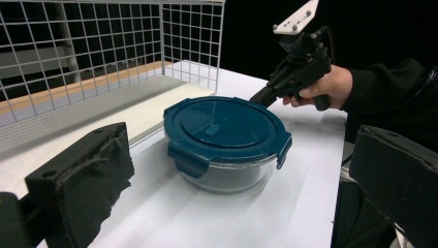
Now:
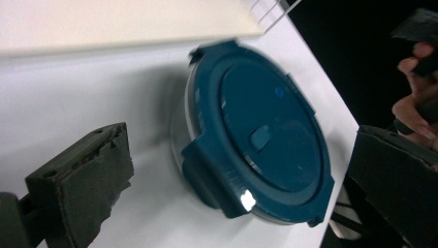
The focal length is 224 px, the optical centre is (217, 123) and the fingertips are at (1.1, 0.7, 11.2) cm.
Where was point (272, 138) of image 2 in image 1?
[222, 128]
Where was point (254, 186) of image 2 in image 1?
[213, 150]
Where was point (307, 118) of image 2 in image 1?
[251, 108]
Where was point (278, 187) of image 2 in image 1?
[234, 147]
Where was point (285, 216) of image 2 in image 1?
[240, 156]
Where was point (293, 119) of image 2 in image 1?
[239, 113]
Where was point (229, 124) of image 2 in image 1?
[189, 131]
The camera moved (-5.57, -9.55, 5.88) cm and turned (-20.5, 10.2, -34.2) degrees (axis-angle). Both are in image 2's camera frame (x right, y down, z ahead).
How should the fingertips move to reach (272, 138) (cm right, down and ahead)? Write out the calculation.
In image 1: (222, 128)
Lens distortion: small
Corrected for the turn = (222, 128) rotated by (20.5, -10.2, 34.2) degrees = (204, 39)
Disparity in y = 39 - 138 = -99 px
Pixels from centre = 39 - 123 = -84 px
Depth = (focal length * move down - pixels from centre * move ahead) / disparity = (224 * (-9.55) - (-84) * 5.88) / (-99) = (-2139.2 - (-493.92)) / (-99) = -1645.28 / (-99) = 16.6 cm
Right of the camera = (x - centre x) * depth / focal length = (272 - 217) * 16.6 / 224 = 4.1 cm
Down from the camera = (y - centre y) * depth / focal length = (138 - 123) * 16.6 / 224 = 1.1 cm
From the fingertips = (right, down, depth) - fingertips = (4.1, 1.1, 16.6) - (1.1, 0.7, 11.2) = (3.0, 0.4, 5.4) cm
Would the fingertips close on that exact spot? no
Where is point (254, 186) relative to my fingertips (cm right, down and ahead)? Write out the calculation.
In image 1: (213, 150)
Lens distortion: small
Corrected for the turn = (213, 150) rotated by (20.5, -10.2, 34.2) degrees = (183, 54)
Disparity in y = 54 - 186 = -132 px
Pixels from centre = 54 - 123 = -69 px
Depth = (focal length * move down - pixels from centre * move ahead) / disparity = (224 * (-9.55) - (-69) * 5.88) / (-132) = (-2139.2 - (-405.72)) / (-132) = -1733.48 / (-132) = 13.1 cm
Right of the camera = (x - centre x) * depth / focal length = (254 - 217) * 13.1 / 224 = 2.2 cm
Down from the camera = (y - centre y) * depth / focal length = (186 - 123) * 13.1 / 224 = 3.7 cm
From the fingertips = (right, down, depth) - fingertips = (2.2, 3.7, 13.1) - (1.1, 0.7, 11.2) = (1.1, 3.0, 1.9) cm
Would the fingertips close on that exact spot? no
